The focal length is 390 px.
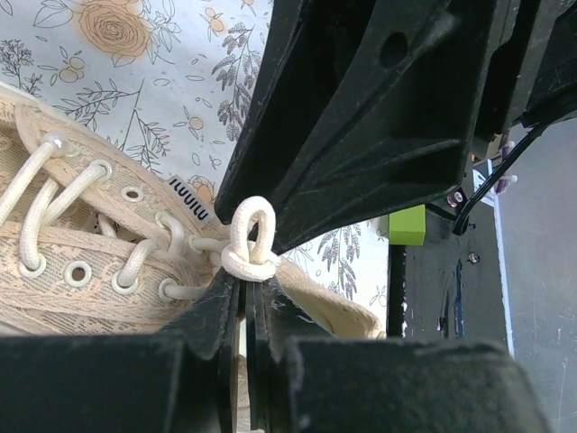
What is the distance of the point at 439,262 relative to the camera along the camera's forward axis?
32.9 centimetres

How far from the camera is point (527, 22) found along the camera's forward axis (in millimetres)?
114

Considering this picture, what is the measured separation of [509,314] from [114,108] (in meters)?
0.361

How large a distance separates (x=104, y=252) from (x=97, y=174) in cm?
3.2

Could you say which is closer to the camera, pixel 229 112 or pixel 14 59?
pixel 14 59

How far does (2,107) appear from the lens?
0.461 feet

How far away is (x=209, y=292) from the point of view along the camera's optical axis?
0.342 feet

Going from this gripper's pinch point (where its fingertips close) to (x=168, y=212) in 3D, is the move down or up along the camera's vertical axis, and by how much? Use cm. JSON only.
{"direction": "up", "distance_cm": 2.2}

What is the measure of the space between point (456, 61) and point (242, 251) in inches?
3.17

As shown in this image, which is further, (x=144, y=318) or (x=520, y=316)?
(x=520, y=316)

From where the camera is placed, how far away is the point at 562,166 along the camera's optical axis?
530mm

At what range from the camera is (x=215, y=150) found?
0.247 m

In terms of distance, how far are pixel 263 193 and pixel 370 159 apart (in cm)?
4.5

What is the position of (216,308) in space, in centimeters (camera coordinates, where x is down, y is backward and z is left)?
(2.2, -9.3, 1.8)

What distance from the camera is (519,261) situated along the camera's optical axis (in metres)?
0.398

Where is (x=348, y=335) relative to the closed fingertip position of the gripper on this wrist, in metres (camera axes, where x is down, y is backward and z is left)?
(0.031, -0.022, -0.041)

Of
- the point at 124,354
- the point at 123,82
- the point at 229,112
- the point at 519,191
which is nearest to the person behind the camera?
the point at 124,354

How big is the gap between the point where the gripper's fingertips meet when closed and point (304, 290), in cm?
3.5

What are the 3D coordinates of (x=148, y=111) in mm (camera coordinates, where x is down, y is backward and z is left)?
(-64, -229, 86)

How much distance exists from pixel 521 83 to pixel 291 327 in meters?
0.107

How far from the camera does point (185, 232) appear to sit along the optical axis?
146 mm

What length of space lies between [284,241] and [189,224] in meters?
0.043

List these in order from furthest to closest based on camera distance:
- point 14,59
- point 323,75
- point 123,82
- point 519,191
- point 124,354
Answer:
point 519,191, point 123,82, point 14,59, point 323,75, point 124,354

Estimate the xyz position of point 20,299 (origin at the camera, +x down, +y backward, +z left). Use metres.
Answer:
(0.027, -0.119, 0.088)

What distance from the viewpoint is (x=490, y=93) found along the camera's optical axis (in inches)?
5.34

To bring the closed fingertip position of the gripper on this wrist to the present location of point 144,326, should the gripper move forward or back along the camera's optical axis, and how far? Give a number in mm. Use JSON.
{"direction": "back", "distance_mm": 22}
